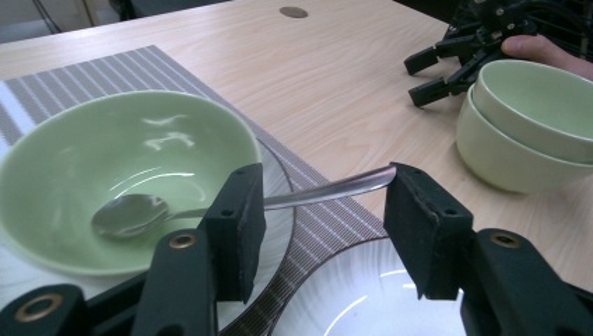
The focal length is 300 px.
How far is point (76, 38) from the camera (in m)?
0.36
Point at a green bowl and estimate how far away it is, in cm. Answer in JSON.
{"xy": [119, 174], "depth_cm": 19.9}
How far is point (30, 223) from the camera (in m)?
0.14
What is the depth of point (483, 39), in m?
0.33
